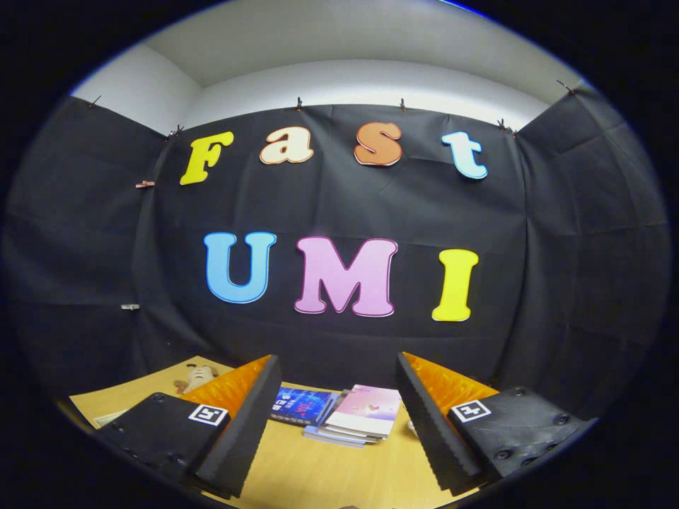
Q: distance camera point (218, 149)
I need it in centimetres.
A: 95.7
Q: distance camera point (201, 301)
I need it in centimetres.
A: 90.5
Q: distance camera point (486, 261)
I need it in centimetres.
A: 78.2
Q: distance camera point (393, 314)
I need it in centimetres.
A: 79.6
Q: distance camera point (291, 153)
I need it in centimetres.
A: 90.0
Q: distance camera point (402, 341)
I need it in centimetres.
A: 78.2
